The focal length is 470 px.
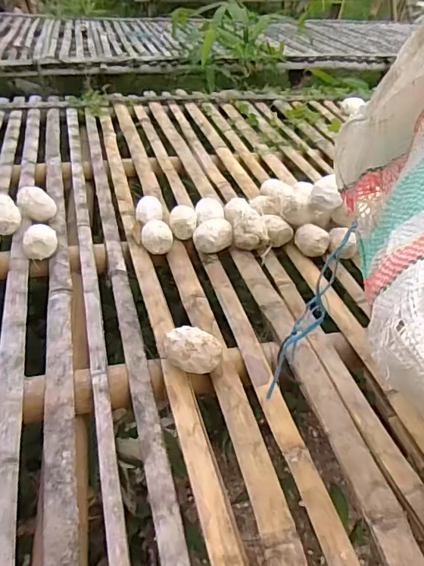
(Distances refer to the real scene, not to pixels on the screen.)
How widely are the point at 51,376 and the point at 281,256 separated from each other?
0.521 m

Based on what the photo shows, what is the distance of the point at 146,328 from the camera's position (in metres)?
0.815

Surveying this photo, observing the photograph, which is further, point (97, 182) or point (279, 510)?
point (97, 182)

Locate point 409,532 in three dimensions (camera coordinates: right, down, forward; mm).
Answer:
(233, 294, 556)

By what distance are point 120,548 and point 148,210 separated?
69.2 centimetres

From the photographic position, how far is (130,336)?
79.3 centimetres

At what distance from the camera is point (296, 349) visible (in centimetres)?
77.8

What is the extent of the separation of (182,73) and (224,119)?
75.3 centimetres

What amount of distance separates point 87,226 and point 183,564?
0.731 metres

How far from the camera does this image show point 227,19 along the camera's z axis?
74.92 inches

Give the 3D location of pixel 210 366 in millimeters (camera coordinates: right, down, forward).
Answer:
(-3, 125, 707)

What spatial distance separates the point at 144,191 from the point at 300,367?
65.5 centimetres

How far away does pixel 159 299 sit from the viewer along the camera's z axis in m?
0.855

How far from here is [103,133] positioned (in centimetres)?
145.7

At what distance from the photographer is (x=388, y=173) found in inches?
17.38

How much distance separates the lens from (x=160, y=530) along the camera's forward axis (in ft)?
1.819

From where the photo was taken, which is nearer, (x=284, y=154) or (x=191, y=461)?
(x=191, y=461)

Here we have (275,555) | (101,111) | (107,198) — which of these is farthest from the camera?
(101,111)

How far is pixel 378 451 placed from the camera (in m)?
0.640

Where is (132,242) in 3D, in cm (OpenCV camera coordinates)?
(-16.9, -8.5, 100.1)

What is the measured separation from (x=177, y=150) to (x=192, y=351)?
875mm

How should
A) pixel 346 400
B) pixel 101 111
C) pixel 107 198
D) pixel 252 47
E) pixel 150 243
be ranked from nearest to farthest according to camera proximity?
1. pixel 346 400
2. pixel 150 243
3. pixel 107 198
4. pixel 101 111
5. pixel 252 47

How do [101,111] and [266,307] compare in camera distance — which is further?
[101,111]
